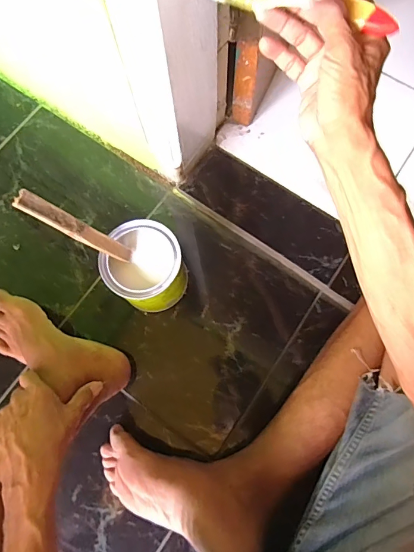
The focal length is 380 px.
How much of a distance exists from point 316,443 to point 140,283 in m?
0.303

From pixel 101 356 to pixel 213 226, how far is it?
0.846ft

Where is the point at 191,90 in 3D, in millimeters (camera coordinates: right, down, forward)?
(-19, -231, 463)

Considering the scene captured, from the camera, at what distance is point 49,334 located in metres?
0.526

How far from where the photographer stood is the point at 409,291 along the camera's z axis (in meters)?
0.323

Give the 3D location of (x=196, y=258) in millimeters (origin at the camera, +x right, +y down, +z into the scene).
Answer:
(-17, -29, 611)

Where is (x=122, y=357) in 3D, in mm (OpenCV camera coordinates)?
(-120, 114, 558)

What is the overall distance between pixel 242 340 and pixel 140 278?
0.624ft

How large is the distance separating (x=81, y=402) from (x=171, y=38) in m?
0.414

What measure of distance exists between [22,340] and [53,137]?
36.9cm

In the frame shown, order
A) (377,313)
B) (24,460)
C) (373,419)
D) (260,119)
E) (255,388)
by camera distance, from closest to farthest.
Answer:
(377,313), (24,460), (373,419), (255,388), (260,119)

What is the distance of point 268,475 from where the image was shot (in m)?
0.495

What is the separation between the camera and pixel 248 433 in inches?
22.16

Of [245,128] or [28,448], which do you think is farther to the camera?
[245,128]

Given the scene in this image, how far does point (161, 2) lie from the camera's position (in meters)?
0.316

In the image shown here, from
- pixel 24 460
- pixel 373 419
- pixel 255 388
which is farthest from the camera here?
pixel 255 388

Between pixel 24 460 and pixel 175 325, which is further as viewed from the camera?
pixel 175 325

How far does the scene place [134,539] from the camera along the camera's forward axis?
53.5cm

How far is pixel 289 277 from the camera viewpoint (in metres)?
0.609

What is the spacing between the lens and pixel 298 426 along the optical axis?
0.509m

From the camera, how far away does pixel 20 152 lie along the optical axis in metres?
0.671

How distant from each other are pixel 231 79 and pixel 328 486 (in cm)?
55.1

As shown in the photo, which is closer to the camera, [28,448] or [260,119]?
[28,448]
